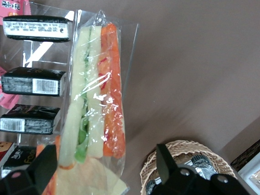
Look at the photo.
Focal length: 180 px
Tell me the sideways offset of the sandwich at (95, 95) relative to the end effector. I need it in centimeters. 1.4cm left to line up with the sandwich at (95, 95).
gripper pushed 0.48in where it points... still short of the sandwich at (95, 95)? yes
